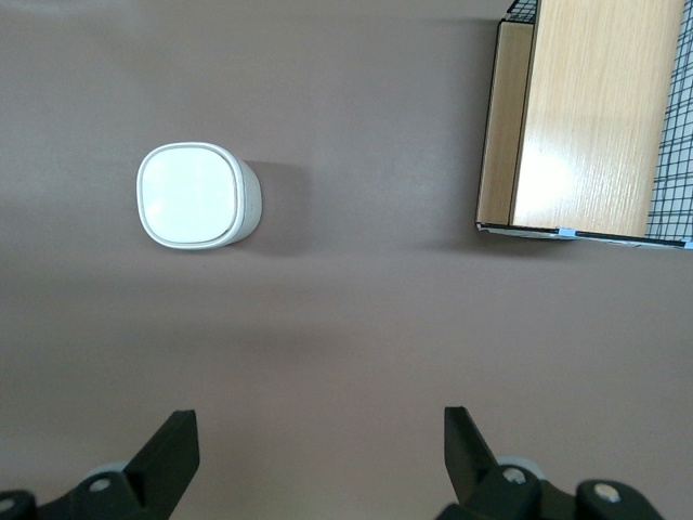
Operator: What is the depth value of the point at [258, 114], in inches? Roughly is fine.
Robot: 25 in
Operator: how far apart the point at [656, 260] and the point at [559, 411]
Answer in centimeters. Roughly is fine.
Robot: 28 cm
